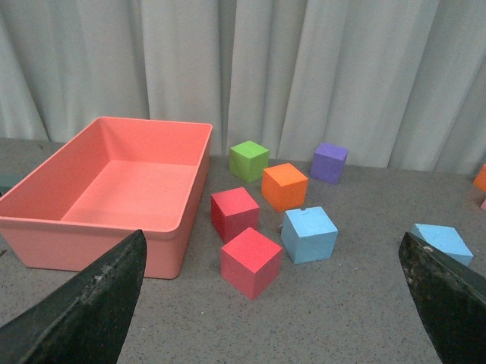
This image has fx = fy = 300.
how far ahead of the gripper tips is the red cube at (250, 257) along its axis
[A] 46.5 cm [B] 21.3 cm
[B] 21.3 cm

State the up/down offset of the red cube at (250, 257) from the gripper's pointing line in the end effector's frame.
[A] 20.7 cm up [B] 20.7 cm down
[B] 20.7 cm down

